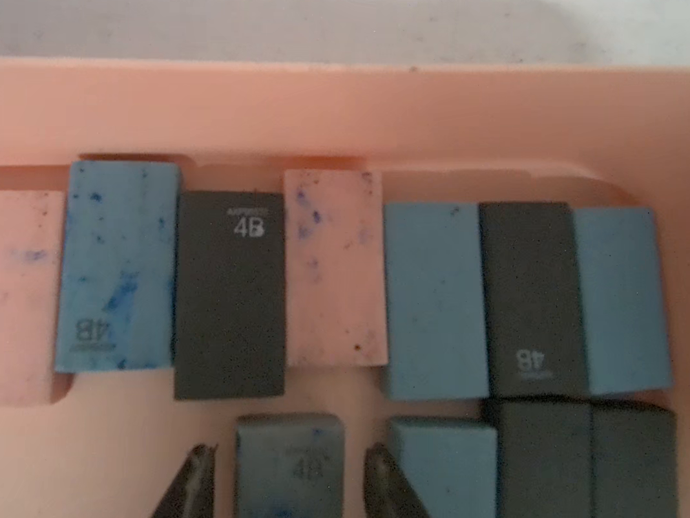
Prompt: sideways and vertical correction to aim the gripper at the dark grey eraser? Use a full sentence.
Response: Before approaching the dark grey eraser, the arm must first move 0.0 cm to the left and 0.3 cm down.

